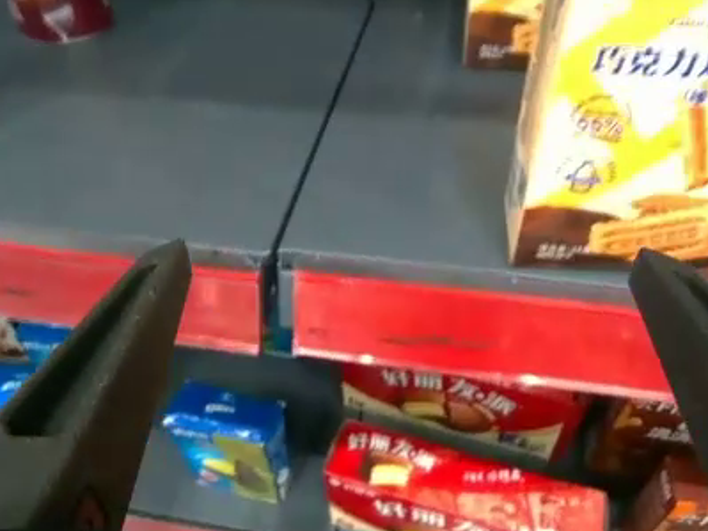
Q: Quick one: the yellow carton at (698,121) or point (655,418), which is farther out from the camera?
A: point (655,418)
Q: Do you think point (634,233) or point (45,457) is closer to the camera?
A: point (45,457)
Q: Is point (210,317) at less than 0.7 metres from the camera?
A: Yes.
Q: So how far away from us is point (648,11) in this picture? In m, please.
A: 0.173
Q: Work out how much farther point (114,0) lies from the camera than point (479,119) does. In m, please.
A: 0.124
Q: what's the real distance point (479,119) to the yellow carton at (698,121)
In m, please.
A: 0.153
